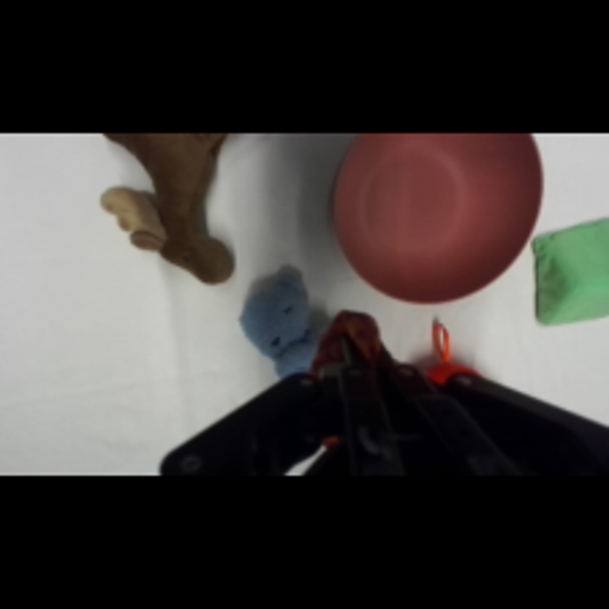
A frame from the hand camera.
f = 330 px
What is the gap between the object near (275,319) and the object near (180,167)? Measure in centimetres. 3
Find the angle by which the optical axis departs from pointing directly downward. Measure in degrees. 13
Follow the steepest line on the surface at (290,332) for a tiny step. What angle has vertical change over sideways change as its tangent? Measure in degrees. 25
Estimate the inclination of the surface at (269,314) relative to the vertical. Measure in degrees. 62
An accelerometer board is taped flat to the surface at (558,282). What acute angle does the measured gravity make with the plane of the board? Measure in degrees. 7
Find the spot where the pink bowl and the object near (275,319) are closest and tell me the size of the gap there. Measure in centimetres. 5
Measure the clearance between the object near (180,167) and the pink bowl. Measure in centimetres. 10
